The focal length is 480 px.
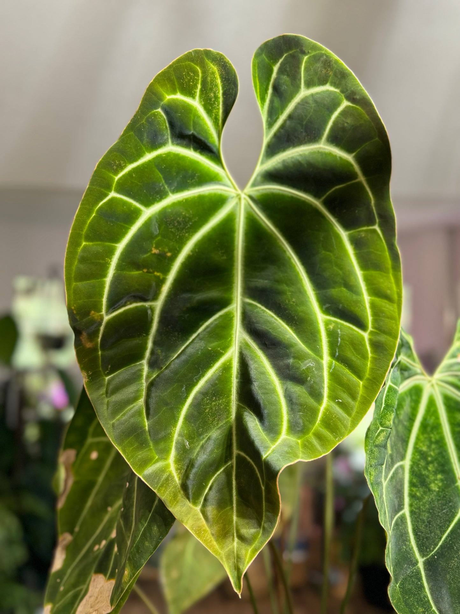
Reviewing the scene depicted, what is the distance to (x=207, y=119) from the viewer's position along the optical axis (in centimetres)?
41

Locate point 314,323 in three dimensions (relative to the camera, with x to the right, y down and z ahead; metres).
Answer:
(0.07, 0.01, 0.39)

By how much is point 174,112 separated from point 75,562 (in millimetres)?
430

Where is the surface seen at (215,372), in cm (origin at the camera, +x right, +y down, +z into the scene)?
(-1, 5, 38)

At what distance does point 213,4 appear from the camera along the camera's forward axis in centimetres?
151

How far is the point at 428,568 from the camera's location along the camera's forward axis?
0.39 metres

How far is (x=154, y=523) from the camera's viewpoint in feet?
1.22

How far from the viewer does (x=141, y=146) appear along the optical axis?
1.23 ft

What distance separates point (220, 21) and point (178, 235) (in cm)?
144

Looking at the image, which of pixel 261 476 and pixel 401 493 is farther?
pixel 401 493

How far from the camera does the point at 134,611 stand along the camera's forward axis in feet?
7.36

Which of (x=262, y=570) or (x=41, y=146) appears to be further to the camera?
(x=262, y=570)

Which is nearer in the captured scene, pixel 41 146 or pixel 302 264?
pixel 302 264

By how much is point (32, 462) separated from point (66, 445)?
1.68 metres

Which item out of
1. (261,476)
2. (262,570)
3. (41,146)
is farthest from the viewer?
(262,570)

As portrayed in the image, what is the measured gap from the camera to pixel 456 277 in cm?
275

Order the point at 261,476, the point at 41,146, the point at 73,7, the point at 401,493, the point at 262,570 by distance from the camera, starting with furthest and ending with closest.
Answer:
1. the point at 262,570
2. the point at 41,146
3. the point at 73,7
4. the point at 401,493
5. the point at 261,476

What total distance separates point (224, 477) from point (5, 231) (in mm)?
2493

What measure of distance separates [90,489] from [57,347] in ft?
6.86

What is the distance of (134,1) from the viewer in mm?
1496

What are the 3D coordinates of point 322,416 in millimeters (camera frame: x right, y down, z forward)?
(69, 83, 362)

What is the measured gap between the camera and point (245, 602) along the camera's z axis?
232 centimetres

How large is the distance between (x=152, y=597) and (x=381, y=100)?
8.08ft
